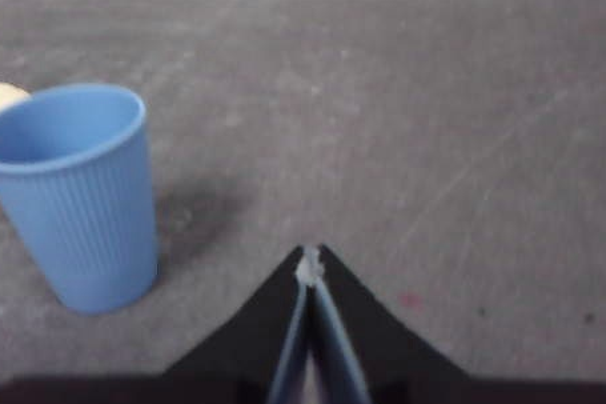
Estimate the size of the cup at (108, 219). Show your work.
Real size ≈ 12.2 cm
Opposite edges: (37, 92), (148, 290)
Size in pixels = √((148 - 37)² + (290 - 92)²) = 227 px
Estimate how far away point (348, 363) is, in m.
0.086
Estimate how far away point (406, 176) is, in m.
0.416
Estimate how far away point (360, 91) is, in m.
0.527
